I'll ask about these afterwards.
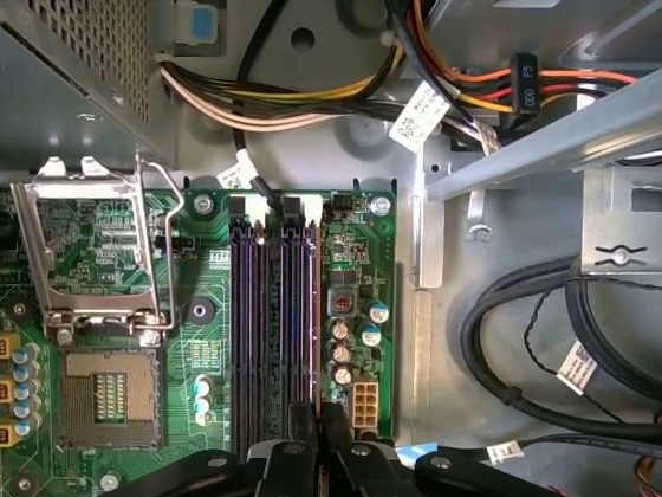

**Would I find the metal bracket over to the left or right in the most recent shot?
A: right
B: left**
B: left

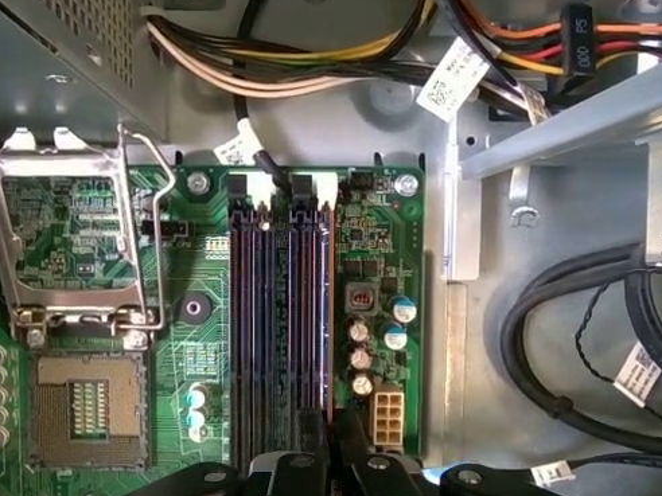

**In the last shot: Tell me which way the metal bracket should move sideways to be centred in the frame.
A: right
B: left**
B: left

